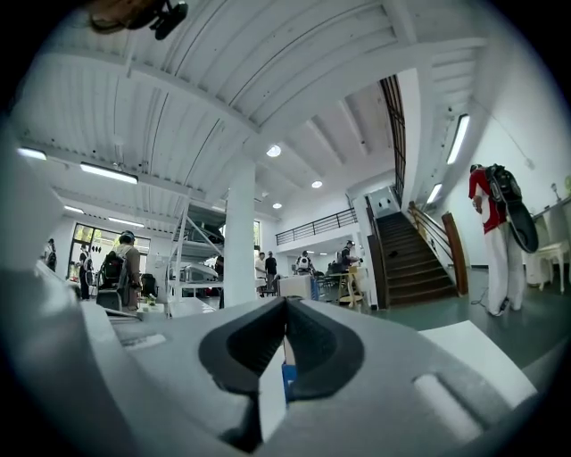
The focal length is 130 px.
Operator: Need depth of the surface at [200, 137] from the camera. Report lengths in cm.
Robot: roughly 151.0 cm
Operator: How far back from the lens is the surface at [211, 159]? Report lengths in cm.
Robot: roughly 192.7 cm
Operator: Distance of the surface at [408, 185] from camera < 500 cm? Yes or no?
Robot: yes
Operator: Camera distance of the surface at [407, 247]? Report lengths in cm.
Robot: roughly 287.5 cm
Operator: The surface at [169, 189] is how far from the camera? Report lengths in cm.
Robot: roughly 215.8 cm
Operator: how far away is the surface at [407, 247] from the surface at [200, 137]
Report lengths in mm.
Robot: roughly 4948 mm
